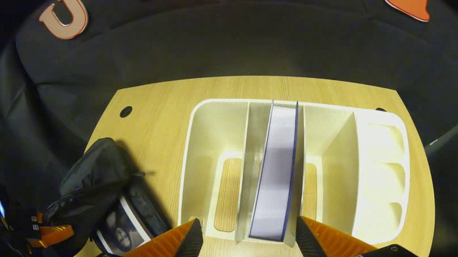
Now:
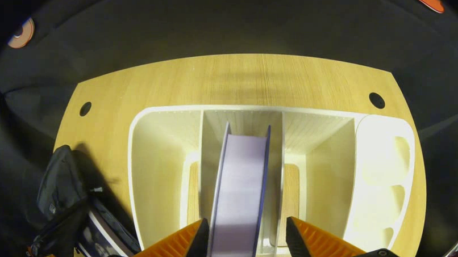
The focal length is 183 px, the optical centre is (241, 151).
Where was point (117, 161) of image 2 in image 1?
[156, 157]
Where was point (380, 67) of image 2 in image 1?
[385, 86]
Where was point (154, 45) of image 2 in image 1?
[197, 63]
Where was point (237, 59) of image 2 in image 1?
[265, 80]
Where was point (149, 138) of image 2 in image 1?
[200, 126]
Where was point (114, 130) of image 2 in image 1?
[154, 131]
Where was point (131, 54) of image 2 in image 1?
[175, 68]
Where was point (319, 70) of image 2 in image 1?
[332, 89]
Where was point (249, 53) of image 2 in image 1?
[274, 75]
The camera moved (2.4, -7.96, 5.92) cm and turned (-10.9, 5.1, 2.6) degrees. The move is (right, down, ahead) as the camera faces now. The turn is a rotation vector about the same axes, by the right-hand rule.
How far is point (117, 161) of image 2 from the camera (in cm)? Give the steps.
In image 1: (156, 157)
Lens distortion: too large to triangulate
Depth by eye ≈ 35.0 cm
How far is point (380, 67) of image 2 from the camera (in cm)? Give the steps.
In image 1: (385, 86)
Lens distortion: too large to triangulate
Depth by eye ≈ 32.3 cm
